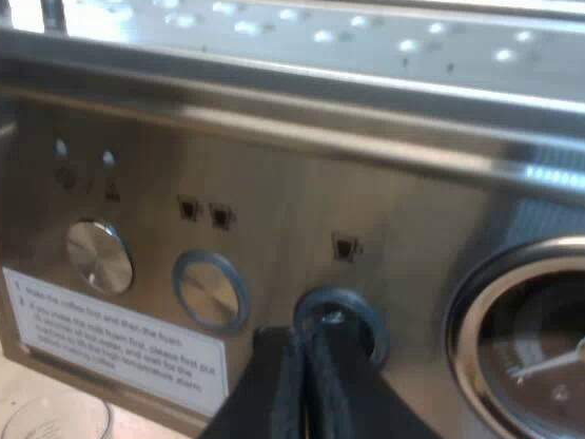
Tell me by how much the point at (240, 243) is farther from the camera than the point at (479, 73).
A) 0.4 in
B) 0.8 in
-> B
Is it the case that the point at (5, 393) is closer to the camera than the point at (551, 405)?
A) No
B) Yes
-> A
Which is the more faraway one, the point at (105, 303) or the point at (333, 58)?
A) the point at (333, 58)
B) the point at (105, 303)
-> B
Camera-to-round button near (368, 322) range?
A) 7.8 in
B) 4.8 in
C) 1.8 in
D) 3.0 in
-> B
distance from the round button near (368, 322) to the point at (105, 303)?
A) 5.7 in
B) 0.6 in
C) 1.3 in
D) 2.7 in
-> D
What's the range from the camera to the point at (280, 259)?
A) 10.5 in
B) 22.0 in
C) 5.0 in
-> C
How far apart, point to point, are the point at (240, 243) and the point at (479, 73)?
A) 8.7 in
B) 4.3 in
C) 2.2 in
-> C
